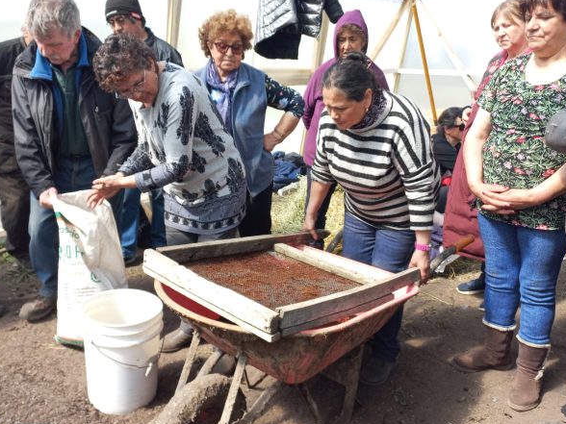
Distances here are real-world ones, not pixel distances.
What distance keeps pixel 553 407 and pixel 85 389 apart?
90.3 inches

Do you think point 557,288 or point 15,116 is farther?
point 557,288

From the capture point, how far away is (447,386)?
295 centimetres

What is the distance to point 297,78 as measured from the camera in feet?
22.0

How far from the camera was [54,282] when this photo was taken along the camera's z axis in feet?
11.5

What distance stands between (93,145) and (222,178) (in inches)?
34.1

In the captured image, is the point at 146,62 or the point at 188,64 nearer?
the point at 146,62

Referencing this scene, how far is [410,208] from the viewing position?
2554 mm

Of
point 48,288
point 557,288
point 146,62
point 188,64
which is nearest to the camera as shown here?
point 146,62

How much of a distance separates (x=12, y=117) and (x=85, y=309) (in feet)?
4.73

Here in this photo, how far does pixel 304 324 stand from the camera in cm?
198

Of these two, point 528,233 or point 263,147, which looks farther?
point 263,147

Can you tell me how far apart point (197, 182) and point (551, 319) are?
1.78m

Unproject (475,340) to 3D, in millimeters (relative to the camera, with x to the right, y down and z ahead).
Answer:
(1172, 784, 3461)

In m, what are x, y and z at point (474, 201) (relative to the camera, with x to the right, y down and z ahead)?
(0.95, -0.05, 2.82)

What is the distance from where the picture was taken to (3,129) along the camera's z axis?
370 cm

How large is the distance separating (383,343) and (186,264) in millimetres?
1097

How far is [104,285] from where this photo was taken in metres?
3.01

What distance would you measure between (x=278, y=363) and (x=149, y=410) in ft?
3.04

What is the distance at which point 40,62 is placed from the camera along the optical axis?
9.73ft

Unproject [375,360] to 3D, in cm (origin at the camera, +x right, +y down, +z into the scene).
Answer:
(47, 76, 290)

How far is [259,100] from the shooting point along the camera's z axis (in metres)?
3.41

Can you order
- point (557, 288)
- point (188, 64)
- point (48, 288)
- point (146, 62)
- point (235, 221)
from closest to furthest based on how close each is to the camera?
point (146, 62) < point (235, 221) < point (48, 288) < point (557, 288) < point (188, 64)
